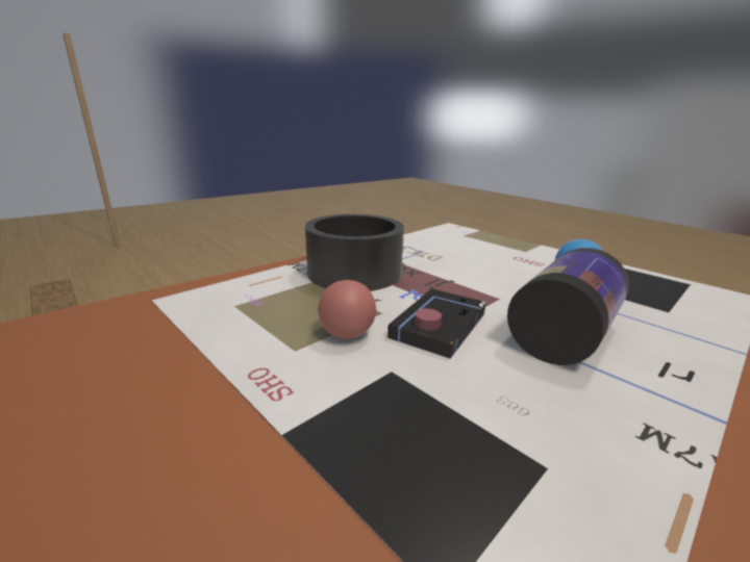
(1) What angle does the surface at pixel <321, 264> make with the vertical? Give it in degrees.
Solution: 0
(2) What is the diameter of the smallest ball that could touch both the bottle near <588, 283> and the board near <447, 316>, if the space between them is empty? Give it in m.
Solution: 0.026
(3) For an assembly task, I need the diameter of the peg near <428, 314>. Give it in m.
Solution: 0.018
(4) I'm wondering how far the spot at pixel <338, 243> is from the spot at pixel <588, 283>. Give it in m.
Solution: 0.186
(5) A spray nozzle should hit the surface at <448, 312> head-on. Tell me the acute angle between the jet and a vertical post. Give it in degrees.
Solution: 0
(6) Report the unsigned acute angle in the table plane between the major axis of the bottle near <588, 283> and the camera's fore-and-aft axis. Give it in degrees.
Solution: 39
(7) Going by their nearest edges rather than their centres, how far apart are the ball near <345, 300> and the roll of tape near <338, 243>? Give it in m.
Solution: 0.052
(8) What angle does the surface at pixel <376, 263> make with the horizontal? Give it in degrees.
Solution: 90
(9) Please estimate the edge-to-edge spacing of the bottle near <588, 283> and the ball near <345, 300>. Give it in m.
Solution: 0.086
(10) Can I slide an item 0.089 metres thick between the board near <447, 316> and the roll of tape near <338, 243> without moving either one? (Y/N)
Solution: N
